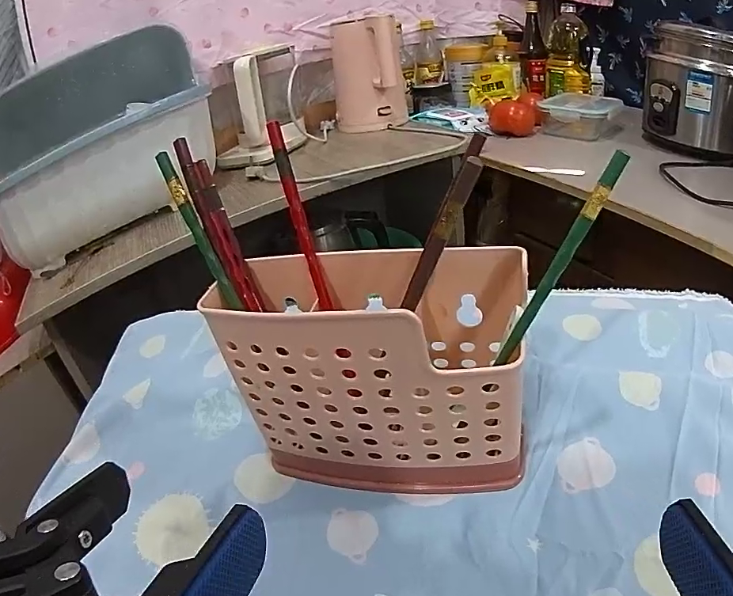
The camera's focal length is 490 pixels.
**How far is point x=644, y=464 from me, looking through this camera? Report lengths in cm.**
28.1 centimeters

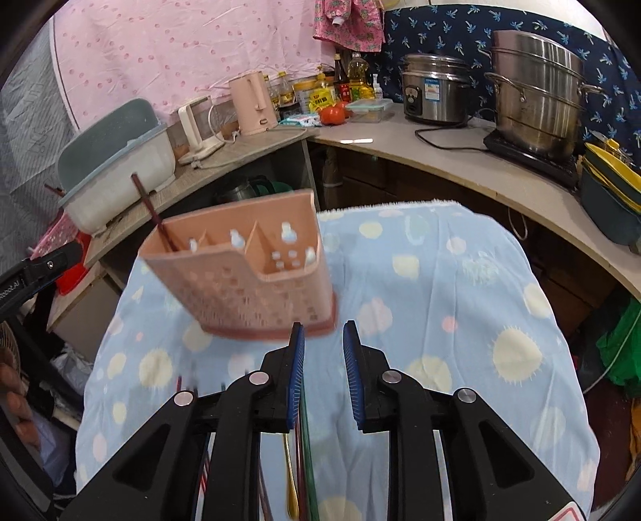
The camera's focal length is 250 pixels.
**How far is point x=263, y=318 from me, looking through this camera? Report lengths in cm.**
25.5 centimeters

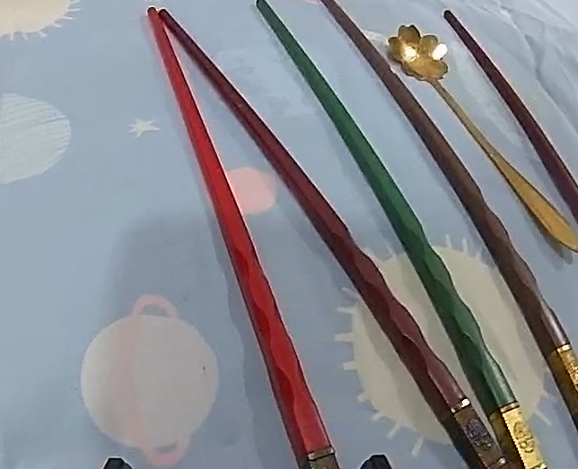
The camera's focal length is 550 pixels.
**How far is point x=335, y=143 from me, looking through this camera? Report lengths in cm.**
19.1 centimeters

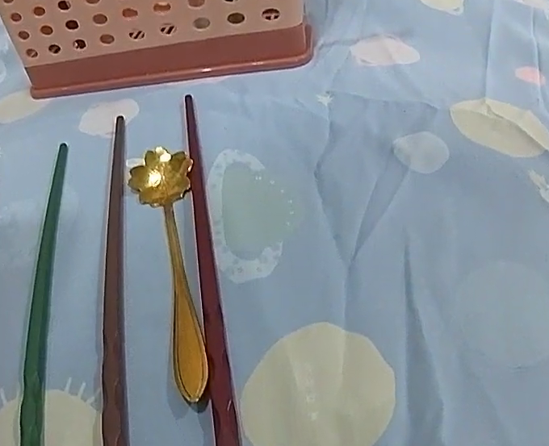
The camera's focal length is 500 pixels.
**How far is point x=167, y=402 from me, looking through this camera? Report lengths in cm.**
14.5 centimeters

